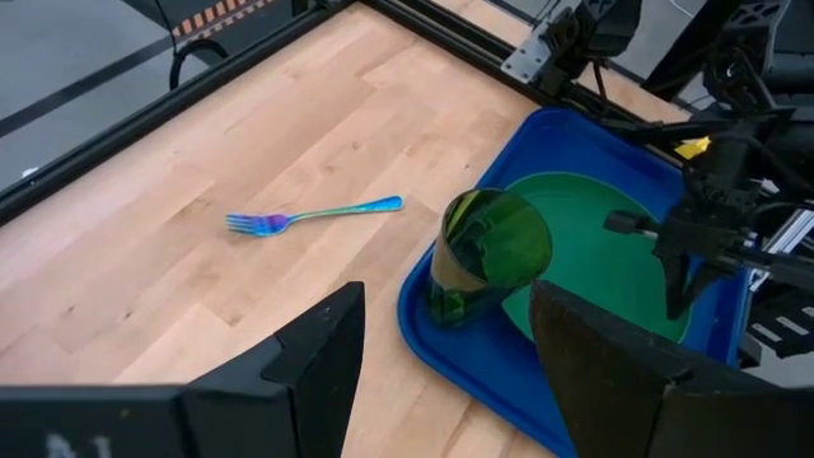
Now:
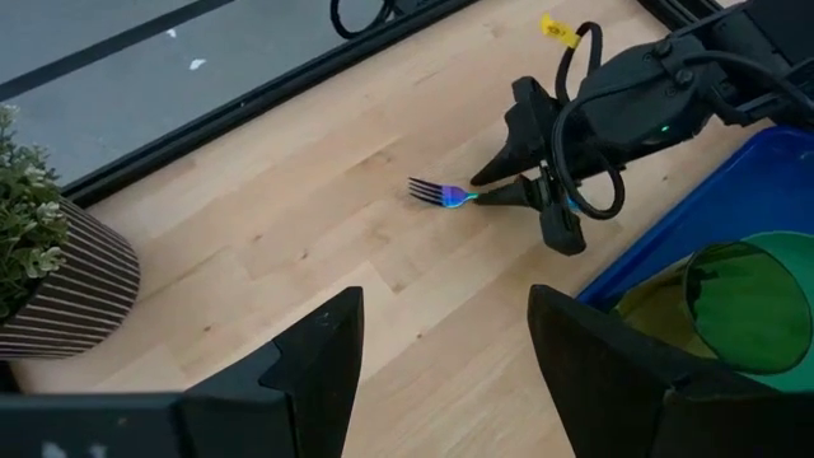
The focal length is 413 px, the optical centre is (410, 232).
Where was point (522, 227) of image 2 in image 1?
[347, 235]
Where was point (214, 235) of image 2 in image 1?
[16, 320]
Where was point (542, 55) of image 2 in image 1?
[341, 87]
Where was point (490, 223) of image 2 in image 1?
[316, 238]
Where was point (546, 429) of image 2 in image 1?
[403, 411]
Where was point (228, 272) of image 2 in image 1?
[38, 354]
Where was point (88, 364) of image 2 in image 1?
out of view
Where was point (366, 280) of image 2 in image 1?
[200, 320]
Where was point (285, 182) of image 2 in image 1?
[98, 248]
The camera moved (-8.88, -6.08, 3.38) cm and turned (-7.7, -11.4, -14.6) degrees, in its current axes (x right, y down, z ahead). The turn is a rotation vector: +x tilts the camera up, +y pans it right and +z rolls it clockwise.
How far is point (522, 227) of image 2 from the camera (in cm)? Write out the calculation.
Same point in image 1: (347, 235)
Lens distortion: small
With the camera's turn undone = (347, 235) rotated by (7.7, 11.4, 14.6) degrees = (437, 174)
Disparity in x = 437 - 522 = -85 px
Pixels from centre = 437 - 410 = 27 px
Depth = (focal length * move right - pixels from centre * move ahead) / disparity = (413 * (-8.88) - 27 * 3.38) / (-85) = (-3667.44 - 91.26) / (-85) = -3758.7 / (-85) = 44.2 cm
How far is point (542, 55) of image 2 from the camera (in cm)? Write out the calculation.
Same point in image 1: (341, 87)
Lens distortion: small
With the camera's turn undone = (341, 87) rotated by (7.7, 11.4, 14.6) degrees = (470, 19)
Disparity in x = 470 - 542 = -72 px
Pixels from centre = 470 - 410 = 60 px
Depth = (focal length * move right - pixels from centre * move ahead) / disparity = (413 * (-8.88) - 60 * 3.38) / (-72) = (-3667.44 - 202.8) / (-72) = -3870.24 / (-72) = 53.8 cm
